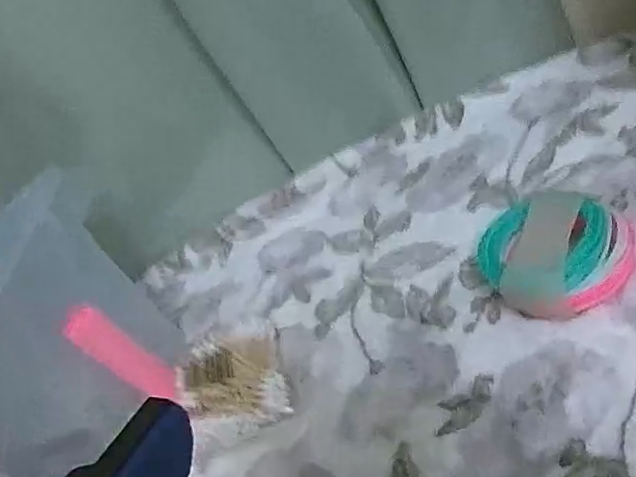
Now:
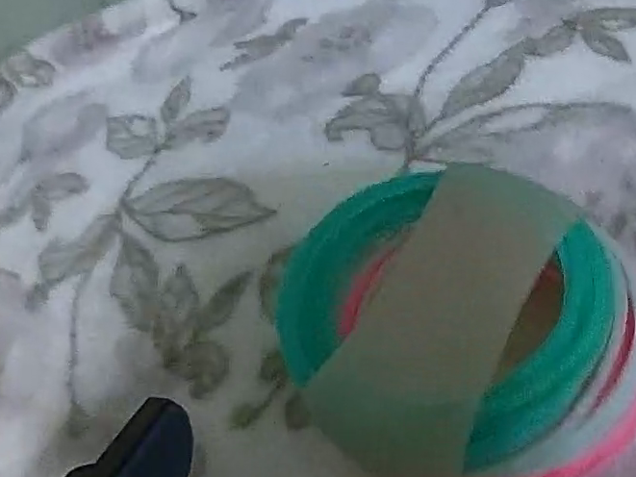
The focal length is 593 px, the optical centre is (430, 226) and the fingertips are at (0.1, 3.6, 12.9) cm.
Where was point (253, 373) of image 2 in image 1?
[467, 311]
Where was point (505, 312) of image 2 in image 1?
[565, 234]
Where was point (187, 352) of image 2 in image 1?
[430, 315]
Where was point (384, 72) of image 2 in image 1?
[487, 173]
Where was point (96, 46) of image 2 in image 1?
[291, 202]
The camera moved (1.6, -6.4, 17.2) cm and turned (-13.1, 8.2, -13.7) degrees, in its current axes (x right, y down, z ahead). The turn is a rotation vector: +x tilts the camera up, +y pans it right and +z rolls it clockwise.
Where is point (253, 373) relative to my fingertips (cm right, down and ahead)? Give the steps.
In image 1: (467, 311)
Lens distortion: small
With the camera's turn undone = (467, 311) rotated by (13.1, -8.2, 13.7) degrees = (378, 172)
Parallax in y = 172 - 373 = -201 px
Pixels from centre = 172 - 226 = -54 px
Depth = (focal length * move down - pixels from centre * move ahead) / parallax = (593 * (-6.4) - (-54) * 17.2) / (-201) = (-3795.2 - (-928.8)) / (-201) = -2866.4 / (-201) = 14.3 cm
Right of the camera: about -4.5 cm
Down from the camera: about 3.8 cm
From the fingertips = (right, down, depth) - fingertips = (-4.5, 3.8, 14.3) - (0.1, 3.6, 12.9) = (-4.6, 0.2, 1.4) cm
Between the fingers? maybe
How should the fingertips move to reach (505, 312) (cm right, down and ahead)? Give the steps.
In image 1: (565, 234)
Lens distortion: small
With the camera's turn undone = (565, 234) rotated by (13.1, -8.2, 13.7) degrees = (491, 121)
Parallax in y = 121 - 312 = -191 px
Pixels from centre = 121 - 226 = -105 px
Depth = (focal length * move down - pixels from centre * move ahead) / parallax = (593 * (-6.4) - (-105) * 17.2) / (-191) = (-3795.2 - (-1806)) / (-191) = -1989.2 / (-191) = 10.4 cm
Right of the camera = (x - centre x) * depth / focal length = (505 - 430) * 10.4 / 593 = 1.3 cm
Down from the camera = (y - centre y) * depth / focal length = (312 - 226) * 10.4 / 593 = 1.5 cm
From the fingertips = (right, down, depth) - fingertips = (1.3, 1.5, 10.4) - (0.1, 3.6, 12.9) = (1.2, -2.1, -2.5) cm
Between the fingers? no
